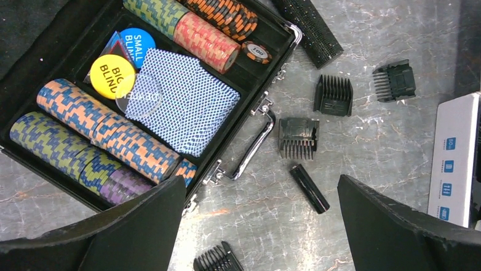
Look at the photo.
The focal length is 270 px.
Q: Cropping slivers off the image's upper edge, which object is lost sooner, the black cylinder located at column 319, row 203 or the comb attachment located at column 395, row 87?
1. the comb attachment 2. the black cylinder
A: 1
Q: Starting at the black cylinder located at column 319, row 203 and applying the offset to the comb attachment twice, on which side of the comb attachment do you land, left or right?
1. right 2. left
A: 1
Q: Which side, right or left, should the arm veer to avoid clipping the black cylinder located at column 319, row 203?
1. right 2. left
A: 2
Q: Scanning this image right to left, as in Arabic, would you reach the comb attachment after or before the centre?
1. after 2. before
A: 2
